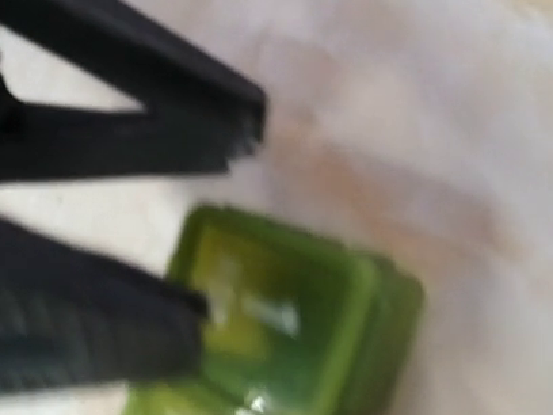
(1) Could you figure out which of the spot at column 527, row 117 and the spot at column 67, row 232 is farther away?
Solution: The farther one is the spot at column 67, row 232.
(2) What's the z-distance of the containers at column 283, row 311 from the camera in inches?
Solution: About 4.1 inches.
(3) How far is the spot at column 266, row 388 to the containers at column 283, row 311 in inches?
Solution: They're about 0.5 inches apart.
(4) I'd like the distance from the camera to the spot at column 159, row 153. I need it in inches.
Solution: I'd estimate 4.9 inches.
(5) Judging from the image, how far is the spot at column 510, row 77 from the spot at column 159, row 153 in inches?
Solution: The distance is about 2.5 inches.
